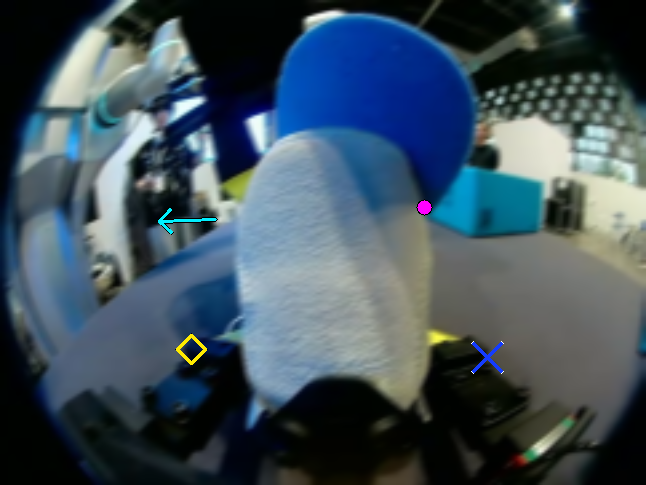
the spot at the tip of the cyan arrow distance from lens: 40.4 inches
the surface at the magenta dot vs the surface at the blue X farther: the surface at the blue X
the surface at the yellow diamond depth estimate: 2.5 inches
